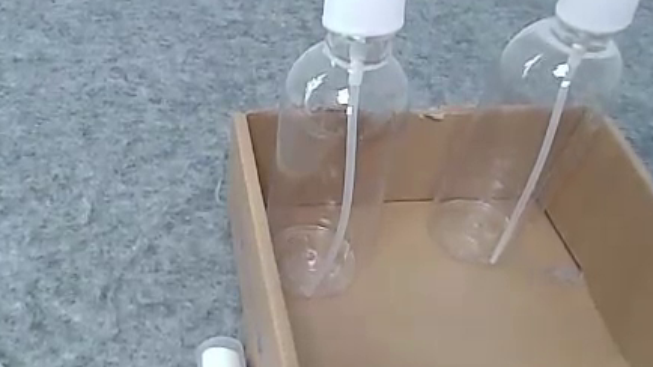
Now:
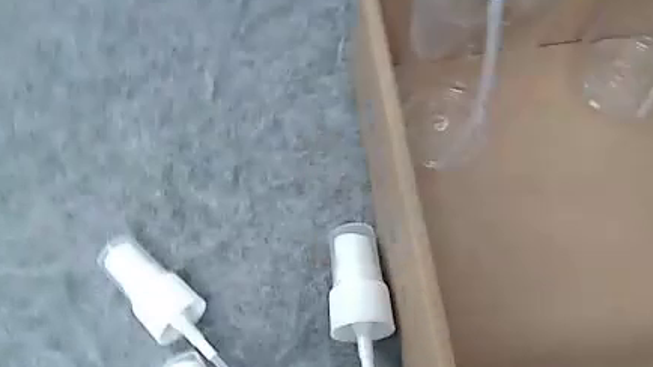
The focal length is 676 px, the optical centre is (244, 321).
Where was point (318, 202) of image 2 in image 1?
[188, 323]
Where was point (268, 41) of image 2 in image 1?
[149, 178]
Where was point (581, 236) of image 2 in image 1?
out of view
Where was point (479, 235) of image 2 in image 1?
[349, 363]
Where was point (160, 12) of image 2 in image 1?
[45, 146]
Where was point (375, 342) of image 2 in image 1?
out of view
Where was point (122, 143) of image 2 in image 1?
out of view
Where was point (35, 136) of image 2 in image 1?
out of view
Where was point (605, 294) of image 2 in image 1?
out of view
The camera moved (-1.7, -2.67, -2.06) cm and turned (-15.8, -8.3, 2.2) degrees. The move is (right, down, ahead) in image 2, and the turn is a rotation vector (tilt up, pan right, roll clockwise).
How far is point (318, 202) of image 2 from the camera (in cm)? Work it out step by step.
Match in image 1: (188, 323)
Lens distortion: small
With the camera's turn undone = (188, 323) rotated by (15.8, 8.3, -2.2) degrees = (283, 132)
Shift in y = 132 - 202 = -70 px
Pixels from centre = 132 - 321 = -189 px
Depth = (focal length * move down - pixels from centre * move ahead) / shift = (676 * (-2.67) - (-189) * (-2.06)) / (-70) = (-1804.92 - 389.34) / (-70) = -2194.26 / (-70) = 31.3 cm
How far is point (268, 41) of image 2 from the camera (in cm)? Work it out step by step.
Match in image 1: (149, 178)
Lens distortion: small
With the camera's turn undone = (149, 178) rotated by (15.8, 8.3, -2.2) degrees = (234, -30)
Shift in y = -30 - 41 = -71 px
Pixels from centre = -30 - 321 = -351 px
Depth = (focal length * move down - pixels from centre * move ahead) / shift = (676 * (-2.67) - (-351) * (-2.06)) / (-71) = (-1804.92 - 723.06) / (-71) = -2527.98 / (-71) = 35.6 cm
